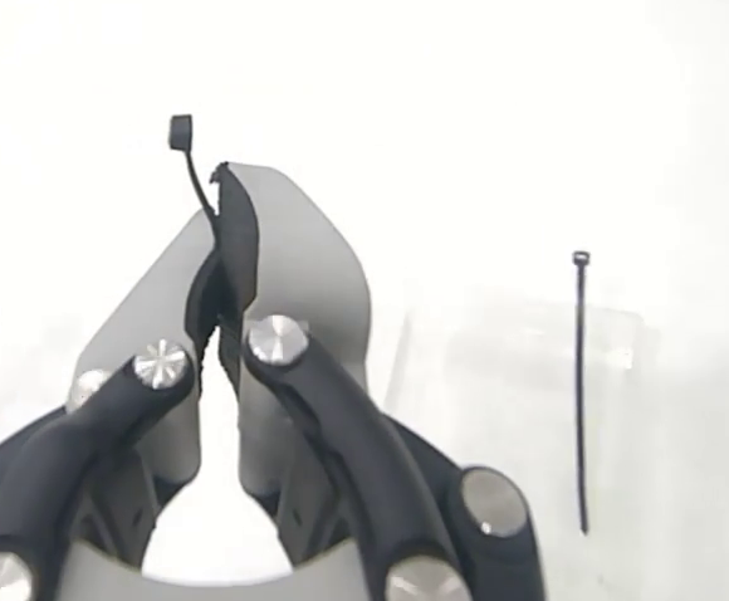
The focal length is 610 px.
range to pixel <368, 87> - 12.7 in
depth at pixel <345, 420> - 3.2 in
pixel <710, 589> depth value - 8.8 in
